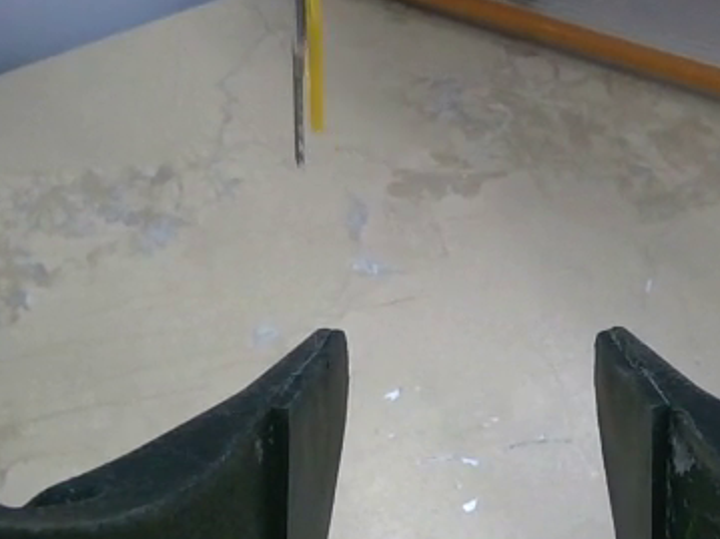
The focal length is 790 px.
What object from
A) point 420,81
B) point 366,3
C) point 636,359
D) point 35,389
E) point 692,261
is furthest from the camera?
point 366,3

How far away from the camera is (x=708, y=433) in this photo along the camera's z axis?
0.088 meters

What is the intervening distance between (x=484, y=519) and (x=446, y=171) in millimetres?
226

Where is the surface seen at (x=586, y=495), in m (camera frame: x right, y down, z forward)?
(0.104, 0.104, 0.352)

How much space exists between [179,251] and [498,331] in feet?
0.663

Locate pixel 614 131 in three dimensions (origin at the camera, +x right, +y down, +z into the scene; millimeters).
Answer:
(165, -90, 494)

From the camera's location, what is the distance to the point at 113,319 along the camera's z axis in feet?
1.545

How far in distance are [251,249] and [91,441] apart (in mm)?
138

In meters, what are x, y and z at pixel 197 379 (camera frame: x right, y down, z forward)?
(-0.084, 0.058, 0.434)

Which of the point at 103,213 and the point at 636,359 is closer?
the point at 636,359

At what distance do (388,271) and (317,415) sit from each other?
1.105 ft

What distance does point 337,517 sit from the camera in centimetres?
37.1

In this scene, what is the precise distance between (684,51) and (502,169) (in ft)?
0.565

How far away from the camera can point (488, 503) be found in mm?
360

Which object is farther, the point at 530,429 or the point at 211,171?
the point at 211,171

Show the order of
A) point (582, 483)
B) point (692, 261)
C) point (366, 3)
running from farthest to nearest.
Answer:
point (366, 3) > point (692, 261) > point (582, 483)

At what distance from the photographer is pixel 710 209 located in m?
0.442

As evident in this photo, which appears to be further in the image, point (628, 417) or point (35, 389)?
point (35, 389)

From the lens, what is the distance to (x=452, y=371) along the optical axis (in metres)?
0.407

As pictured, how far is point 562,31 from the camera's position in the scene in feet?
1.745

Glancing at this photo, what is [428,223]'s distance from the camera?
474 millimetres

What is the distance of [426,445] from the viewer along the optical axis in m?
0.385

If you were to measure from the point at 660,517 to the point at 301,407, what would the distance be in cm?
5.0
